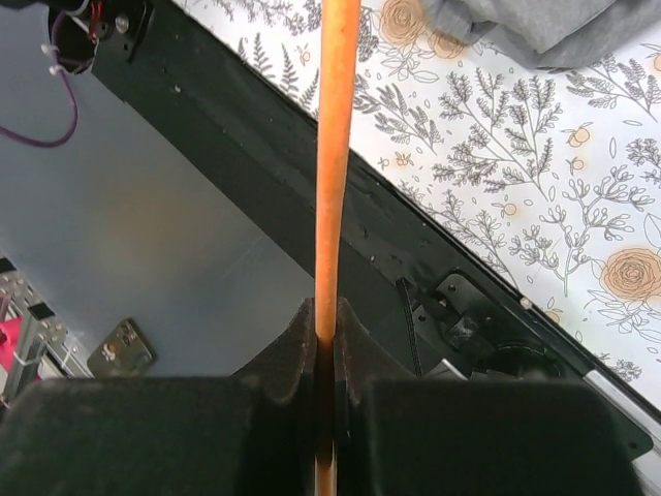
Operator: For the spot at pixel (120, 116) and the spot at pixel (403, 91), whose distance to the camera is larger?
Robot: the spot at pixel (120, 116)
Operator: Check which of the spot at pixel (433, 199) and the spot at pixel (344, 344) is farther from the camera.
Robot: the spot at pixel (433, 199)
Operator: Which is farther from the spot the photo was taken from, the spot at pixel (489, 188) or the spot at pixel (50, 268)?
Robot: the spot at pixel (50, 268)
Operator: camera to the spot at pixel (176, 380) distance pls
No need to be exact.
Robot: 0.03 m
